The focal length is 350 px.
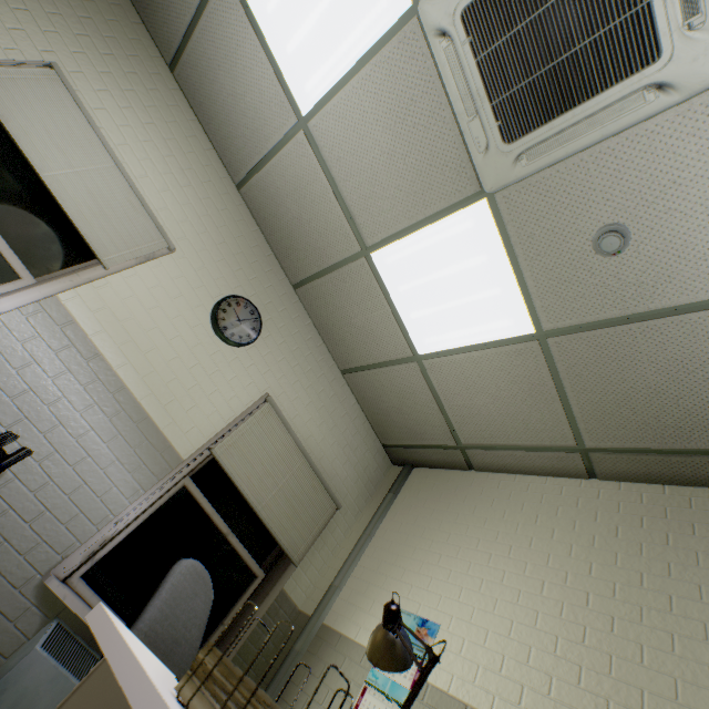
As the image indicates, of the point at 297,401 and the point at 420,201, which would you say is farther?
the point at 297,401

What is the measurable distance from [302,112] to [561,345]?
239cm

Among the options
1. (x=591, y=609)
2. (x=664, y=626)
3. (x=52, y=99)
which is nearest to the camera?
(x=664, y=626)

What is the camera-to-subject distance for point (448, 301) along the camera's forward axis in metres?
2.64

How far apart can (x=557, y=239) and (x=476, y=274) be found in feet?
1.68

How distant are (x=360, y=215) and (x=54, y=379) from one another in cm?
226

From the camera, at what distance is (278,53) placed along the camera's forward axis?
238 centimetres

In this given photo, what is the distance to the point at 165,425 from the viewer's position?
2.50m

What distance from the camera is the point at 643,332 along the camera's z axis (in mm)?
2059

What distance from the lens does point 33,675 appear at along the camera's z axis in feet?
5.83

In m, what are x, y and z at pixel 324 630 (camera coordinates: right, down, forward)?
(-0.23, 2.12, 2.72)

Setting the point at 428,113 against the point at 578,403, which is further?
the point at 578,403

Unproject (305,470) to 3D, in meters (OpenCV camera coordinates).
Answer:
(-0.45, 1.05, 3.20)

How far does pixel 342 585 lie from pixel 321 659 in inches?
20.7

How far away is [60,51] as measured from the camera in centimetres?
241

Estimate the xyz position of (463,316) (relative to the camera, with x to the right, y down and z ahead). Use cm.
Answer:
(81, -28, 263)

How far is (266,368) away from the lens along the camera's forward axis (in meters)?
3.15

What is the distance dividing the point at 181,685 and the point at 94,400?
2.02 m

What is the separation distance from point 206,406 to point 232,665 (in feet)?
7.31

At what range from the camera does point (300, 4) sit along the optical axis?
2.15 meters

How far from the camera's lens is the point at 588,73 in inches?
62.7

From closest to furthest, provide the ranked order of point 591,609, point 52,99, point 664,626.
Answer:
point 664,626, point 591,609, point 52,99

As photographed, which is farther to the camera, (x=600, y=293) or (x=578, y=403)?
(x=578, y=403)
